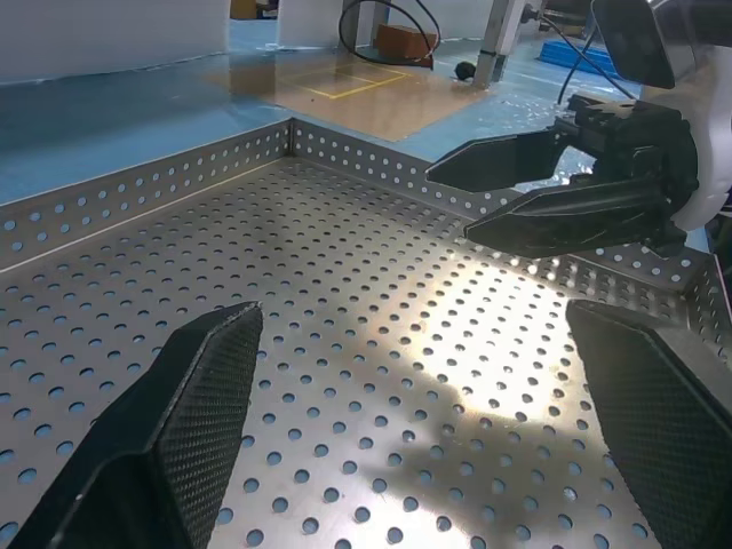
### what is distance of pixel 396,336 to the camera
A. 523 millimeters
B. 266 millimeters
B

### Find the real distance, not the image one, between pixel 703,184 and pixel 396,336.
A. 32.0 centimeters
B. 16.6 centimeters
B

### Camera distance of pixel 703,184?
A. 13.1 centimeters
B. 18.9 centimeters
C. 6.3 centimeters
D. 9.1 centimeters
B

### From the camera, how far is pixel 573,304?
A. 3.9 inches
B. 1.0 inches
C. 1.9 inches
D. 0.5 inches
A

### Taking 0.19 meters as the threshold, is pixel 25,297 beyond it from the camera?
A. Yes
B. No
A

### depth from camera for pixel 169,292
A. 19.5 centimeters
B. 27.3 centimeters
B

